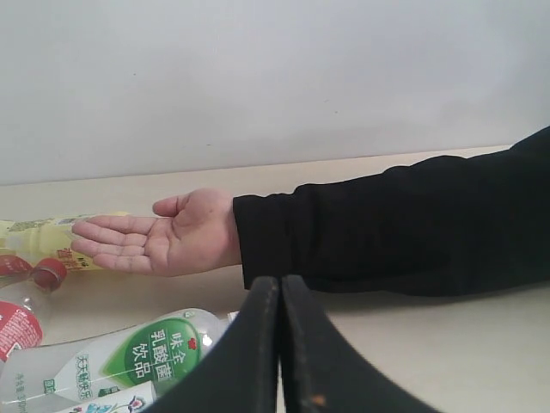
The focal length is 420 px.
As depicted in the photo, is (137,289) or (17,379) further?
(137,289)

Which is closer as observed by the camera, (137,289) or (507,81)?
(137,289)

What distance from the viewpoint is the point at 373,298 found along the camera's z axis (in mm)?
407

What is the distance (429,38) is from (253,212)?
41.1cm

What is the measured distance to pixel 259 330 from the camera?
8.6cm

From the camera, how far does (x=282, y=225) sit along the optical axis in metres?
0.35

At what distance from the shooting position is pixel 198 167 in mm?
711

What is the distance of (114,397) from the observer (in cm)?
25.7

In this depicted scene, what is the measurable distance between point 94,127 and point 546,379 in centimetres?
64.6

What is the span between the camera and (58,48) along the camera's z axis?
1.980 feet

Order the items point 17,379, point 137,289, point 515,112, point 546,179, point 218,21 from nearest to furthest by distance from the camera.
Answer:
point 17,379
point 546,179
point 137,289
point 218,21
point 515,112

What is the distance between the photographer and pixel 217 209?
364 millimetres

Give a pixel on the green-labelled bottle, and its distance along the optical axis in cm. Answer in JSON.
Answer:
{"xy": [130, 357], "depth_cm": 28.5}

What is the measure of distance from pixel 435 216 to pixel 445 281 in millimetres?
55

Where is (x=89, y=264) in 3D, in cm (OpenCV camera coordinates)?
(-20.0, 8.1, 46.4)

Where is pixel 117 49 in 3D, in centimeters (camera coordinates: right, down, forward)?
(-22.2, -19.9, 60.6)

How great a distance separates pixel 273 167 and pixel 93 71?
11.94 inches

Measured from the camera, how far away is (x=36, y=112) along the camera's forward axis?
653 mm
